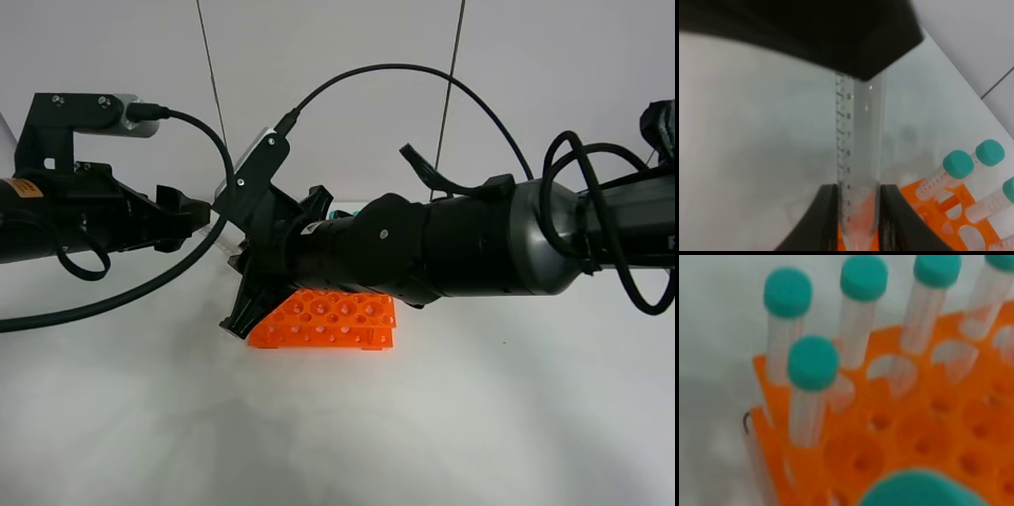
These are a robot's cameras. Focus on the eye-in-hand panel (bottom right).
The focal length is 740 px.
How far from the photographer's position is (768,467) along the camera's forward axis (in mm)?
375

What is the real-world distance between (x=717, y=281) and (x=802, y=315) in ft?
0.544

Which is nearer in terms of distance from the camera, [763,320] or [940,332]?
[940,332]

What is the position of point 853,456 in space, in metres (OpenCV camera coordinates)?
(0.003, 0.036, 0.357)

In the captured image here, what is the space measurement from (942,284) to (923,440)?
3.19 inches

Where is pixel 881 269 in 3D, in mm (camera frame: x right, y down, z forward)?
(16, -49, 325)

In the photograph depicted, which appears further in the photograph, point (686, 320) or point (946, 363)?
point (686, 320)

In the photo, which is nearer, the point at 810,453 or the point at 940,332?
the point at 810,453

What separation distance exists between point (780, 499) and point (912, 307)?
0.114m

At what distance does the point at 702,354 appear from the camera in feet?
1.419

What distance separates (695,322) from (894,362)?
13.2 cm

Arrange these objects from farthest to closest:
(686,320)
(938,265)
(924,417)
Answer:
(686,320) → (924,417) → (938,265)

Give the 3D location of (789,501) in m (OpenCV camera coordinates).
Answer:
(-0.028, 0.059, 0.362)

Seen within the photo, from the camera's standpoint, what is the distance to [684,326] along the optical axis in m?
0.442

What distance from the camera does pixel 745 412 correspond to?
413 millimetres

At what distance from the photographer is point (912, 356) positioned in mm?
386

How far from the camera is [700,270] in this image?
46.9 centimetres

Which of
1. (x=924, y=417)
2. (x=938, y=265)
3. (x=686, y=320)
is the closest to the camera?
(x=938, y=265)

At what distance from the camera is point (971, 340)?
395 mm

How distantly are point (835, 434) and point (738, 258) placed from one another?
17.5cm

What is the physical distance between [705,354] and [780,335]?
0.392 ft

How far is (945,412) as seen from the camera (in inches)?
14.99

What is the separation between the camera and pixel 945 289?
0.340m
